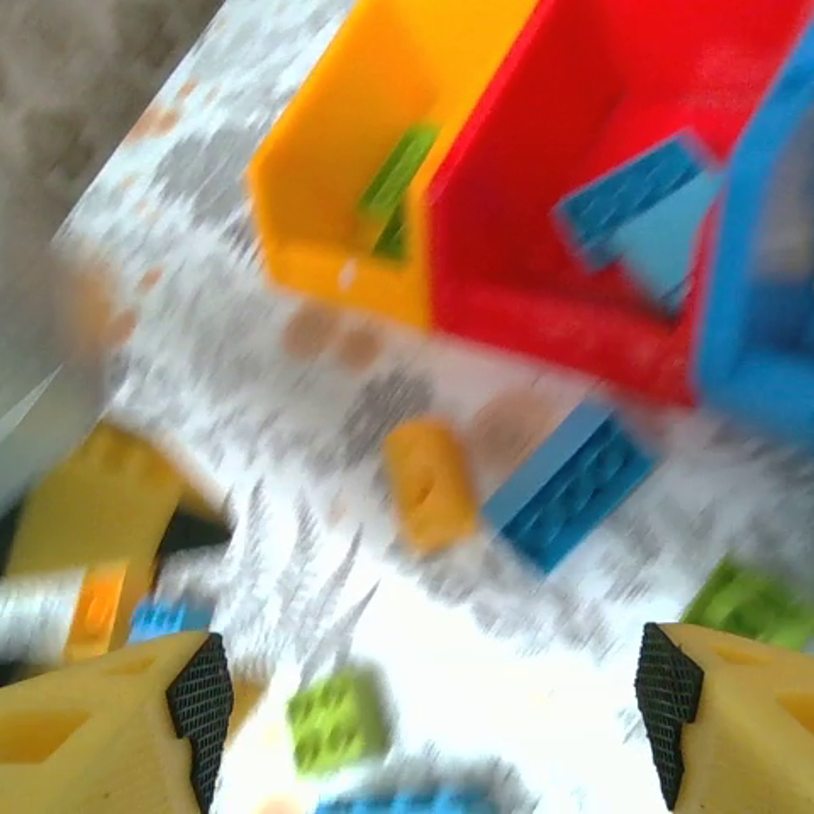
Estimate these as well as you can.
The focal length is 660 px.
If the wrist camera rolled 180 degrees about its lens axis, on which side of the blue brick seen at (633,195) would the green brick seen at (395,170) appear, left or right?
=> right
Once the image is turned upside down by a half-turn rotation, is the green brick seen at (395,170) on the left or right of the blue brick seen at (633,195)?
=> right
